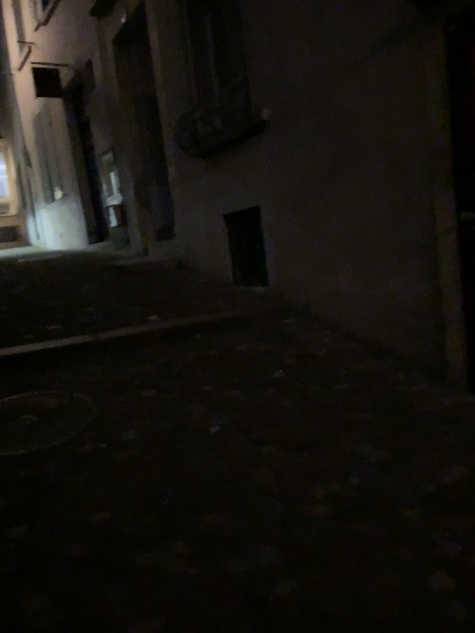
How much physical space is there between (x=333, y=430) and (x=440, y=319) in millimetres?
969

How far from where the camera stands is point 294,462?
7.58 ft

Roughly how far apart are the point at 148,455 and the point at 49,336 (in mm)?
1857

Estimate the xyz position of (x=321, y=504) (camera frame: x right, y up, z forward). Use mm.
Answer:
(334, -763, 2021)

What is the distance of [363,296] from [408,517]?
1.83 metres

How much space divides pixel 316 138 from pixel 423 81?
103 centimetres

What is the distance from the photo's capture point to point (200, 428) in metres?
2.59

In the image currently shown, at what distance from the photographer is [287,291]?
4.50 m

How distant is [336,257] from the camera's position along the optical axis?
12.3 feet

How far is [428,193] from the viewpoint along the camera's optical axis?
2904 mm

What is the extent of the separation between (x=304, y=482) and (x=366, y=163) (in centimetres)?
210

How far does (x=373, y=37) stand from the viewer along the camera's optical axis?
3.09m

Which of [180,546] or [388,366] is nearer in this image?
[180,546]

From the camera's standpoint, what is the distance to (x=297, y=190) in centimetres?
408

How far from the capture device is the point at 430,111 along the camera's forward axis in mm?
2805

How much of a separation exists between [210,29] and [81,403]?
11.8 feet

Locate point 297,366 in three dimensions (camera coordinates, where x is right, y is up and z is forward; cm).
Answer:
(39, -36, 332)

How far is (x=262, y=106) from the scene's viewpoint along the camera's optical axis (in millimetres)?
4336

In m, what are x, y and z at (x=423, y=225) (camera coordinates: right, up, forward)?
(1.08, 0.49, 2.98)
